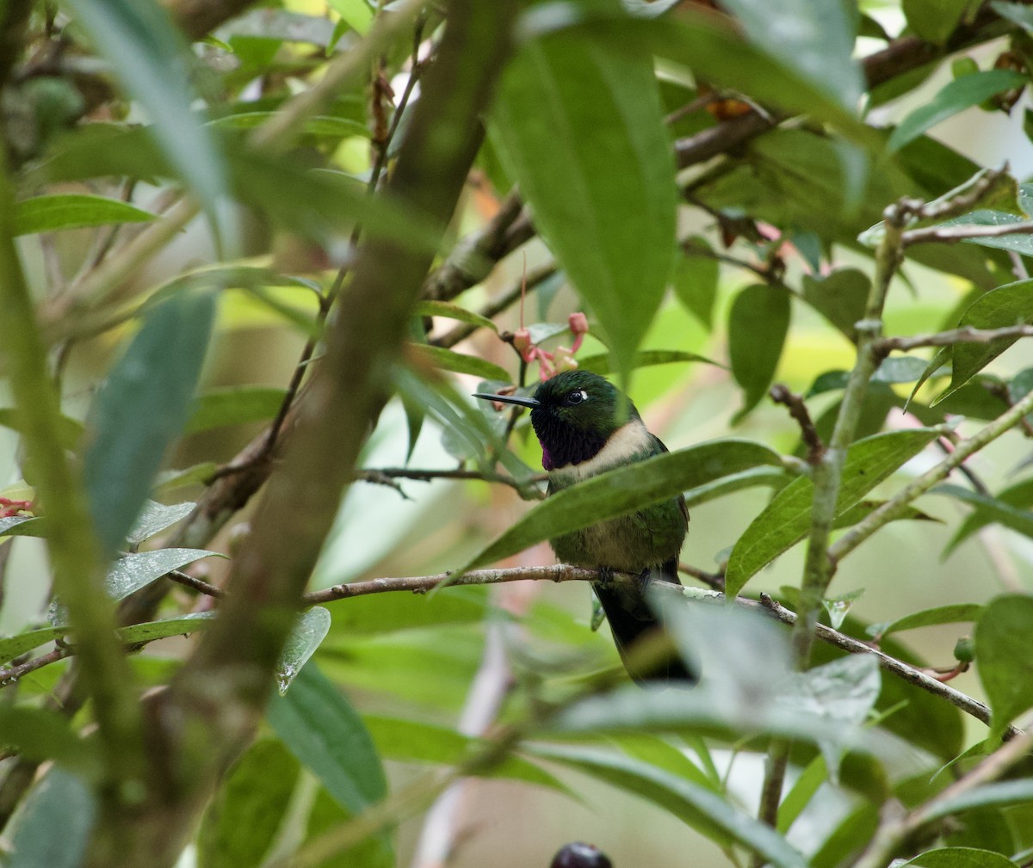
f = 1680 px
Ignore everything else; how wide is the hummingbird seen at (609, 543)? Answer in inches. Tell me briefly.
The real-world width of the hummingbird seen at (609, 543) is close to 1.4 in.
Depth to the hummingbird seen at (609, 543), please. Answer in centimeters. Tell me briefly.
The range from the camera to the hummingbird seen at (609, 543) is 41.3 cm.
